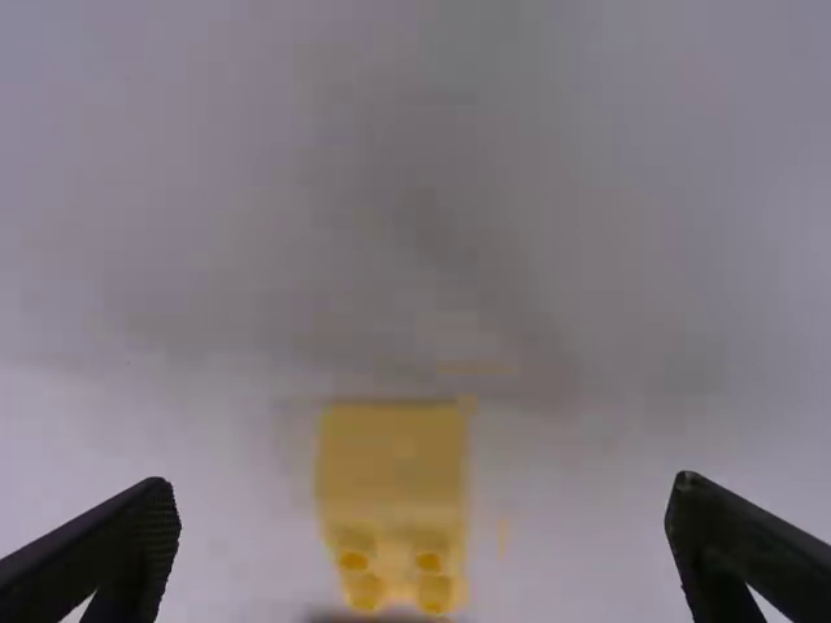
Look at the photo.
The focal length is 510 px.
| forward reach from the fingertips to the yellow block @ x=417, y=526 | 0.009 metres |
